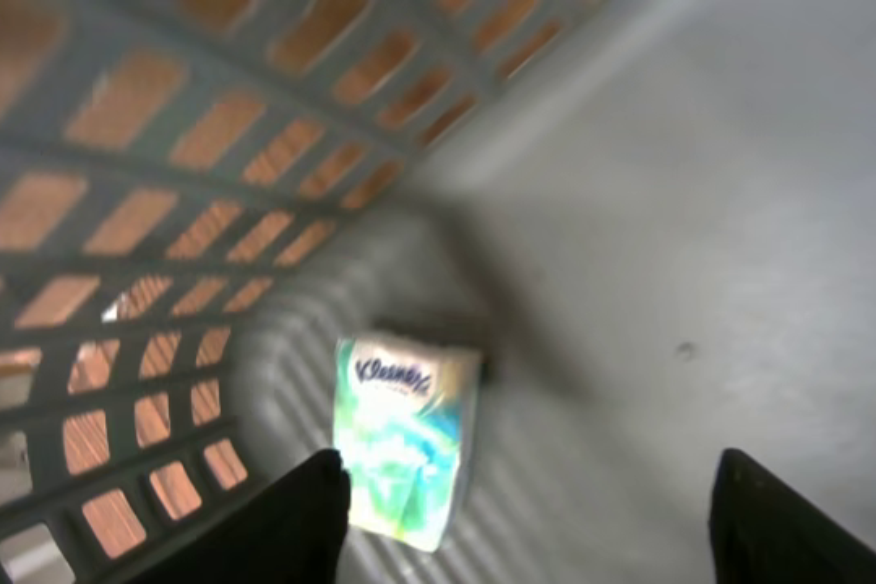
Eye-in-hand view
Moving the dark plastic basket near (184, 146) horizontally to reach the small Kleenex tissue pack near (404, 438): right or left? Answer in JSON.
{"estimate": "right"}
Take the dark plastic basket near (184, 146) as the reference point: in the frame, is the small Kleenex tissue pack near (404, 438) up or down from it? Answer in JSON.
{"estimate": "down"}
Moving the dark plastic basket near (184, 146) so it sits at the small Kleenex tissue pack near (404, 438): farther from the camera, or closer to the camera? Answer in JSON.
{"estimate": "farther"}
